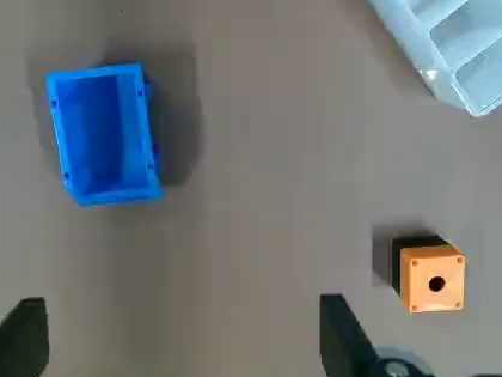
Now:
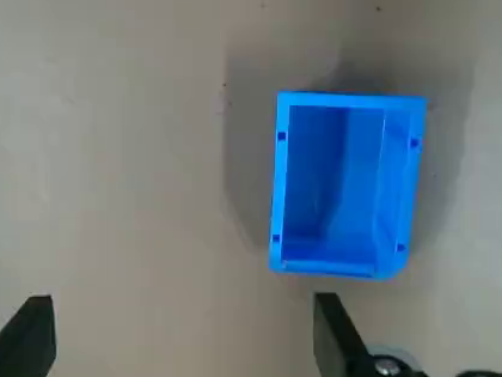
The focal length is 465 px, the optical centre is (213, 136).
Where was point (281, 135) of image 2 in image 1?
[53, 103]
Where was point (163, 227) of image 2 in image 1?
[4, 191]
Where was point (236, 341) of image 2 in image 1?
[75, 270]
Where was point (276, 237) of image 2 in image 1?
[66, 175]
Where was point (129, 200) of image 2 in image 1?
out of view
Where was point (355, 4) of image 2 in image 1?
[106, 8]
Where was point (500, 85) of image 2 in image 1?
[213, 51]
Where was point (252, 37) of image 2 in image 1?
[41, 41]
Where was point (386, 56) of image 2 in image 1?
[134, 42]
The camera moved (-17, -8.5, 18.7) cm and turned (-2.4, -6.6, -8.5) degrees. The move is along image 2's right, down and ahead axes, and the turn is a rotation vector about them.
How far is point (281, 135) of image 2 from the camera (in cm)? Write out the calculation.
Match in image 1: (53, 103)
Lens distortion: small
With the camera's turn undone = (53, 103) rotated by (2.4, 6.6, 8.5) degrees = (118, 66)
Disparity in x = 118 - 281 = -163 px
Pixels from centre = 118 - 213 = -95 px
Depth = (focal length × move right - pixels from centre × move ahead) / disparity = (465 × (-17) - (-95) × 18.7) / (-163) = (-7905 - (-1776.5)) / (-163) = -6128.5 / (-163) = 37.6 cm
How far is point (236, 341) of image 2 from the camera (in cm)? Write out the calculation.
Match in image 1: (75, 270)
Lens distortion: small
With the camera's turn undone = (75, 270) rotated by (2.4, 6.6, 8.5) degrees = (117, 229)
Disparity in x = 117 - 236 = -119 px
Pixels from centre = 117 - 213 = -96 px
Depth = (focal length × move right - pixels from centre × move ahead) / disparity = (465 × (-17) - (-96) × 18.7) / (-119) = (-7905 - (-1795.2)) / (-119) = -6109.8 / (-119) = 51.3 cm
